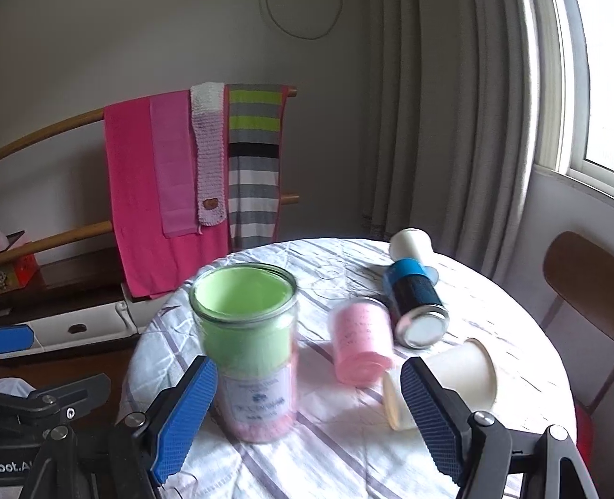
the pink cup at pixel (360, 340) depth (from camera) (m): 0.243
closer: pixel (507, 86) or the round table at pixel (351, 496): round table at pixel (351, 496)
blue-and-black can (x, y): (414, 300)
